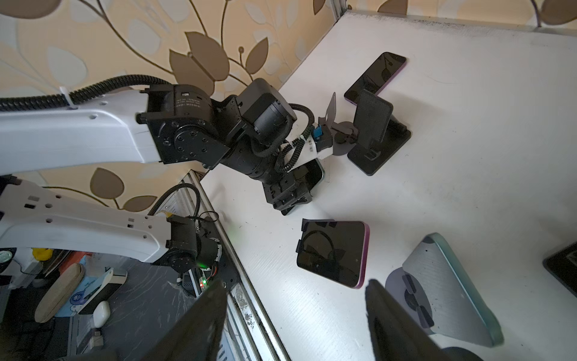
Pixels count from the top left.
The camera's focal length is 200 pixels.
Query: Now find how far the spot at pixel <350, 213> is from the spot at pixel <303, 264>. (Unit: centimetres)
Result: about 13.5 cm
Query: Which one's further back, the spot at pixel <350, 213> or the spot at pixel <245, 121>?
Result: the spot at pixel <350, 213>
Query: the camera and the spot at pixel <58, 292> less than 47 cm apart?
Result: nope
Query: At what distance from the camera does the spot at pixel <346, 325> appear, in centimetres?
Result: about 32.4 cm
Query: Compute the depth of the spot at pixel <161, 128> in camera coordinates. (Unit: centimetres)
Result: about 21.1 cm
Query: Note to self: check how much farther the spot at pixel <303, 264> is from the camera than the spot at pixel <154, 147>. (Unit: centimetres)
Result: about 9.9 cm
